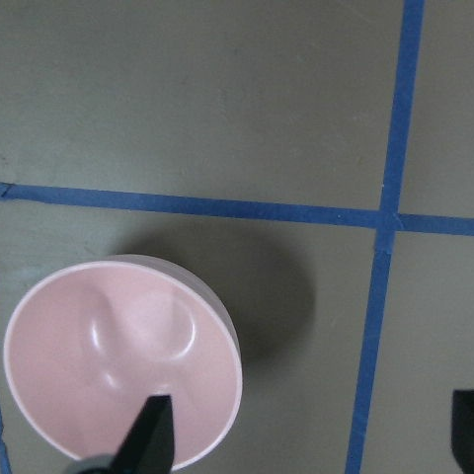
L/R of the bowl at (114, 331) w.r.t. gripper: Left
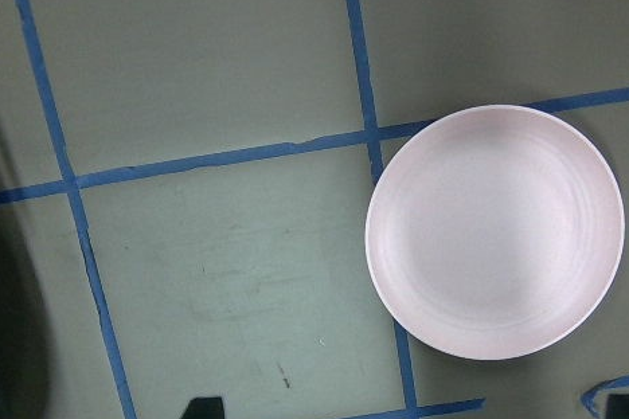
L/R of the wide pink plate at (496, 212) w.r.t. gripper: Right
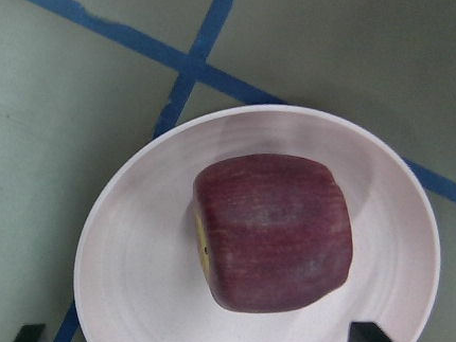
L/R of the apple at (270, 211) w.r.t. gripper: Right
